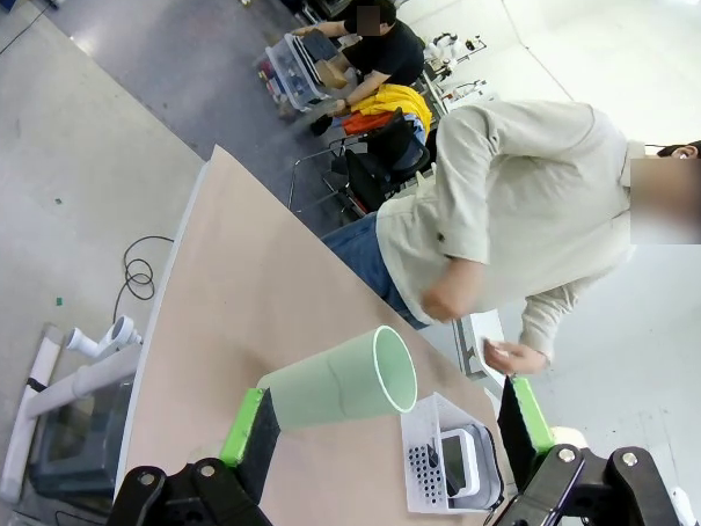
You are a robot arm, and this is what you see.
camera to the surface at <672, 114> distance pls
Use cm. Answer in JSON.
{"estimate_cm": 322.2}
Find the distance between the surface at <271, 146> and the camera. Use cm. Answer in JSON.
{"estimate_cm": 250.8}
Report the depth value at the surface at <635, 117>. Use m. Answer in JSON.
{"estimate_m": 3.528}
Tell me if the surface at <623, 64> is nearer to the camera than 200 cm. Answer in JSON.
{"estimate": false}
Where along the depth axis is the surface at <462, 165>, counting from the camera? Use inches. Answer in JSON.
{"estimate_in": 26.3}
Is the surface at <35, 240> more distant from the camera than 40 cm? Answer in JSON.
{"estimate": true}
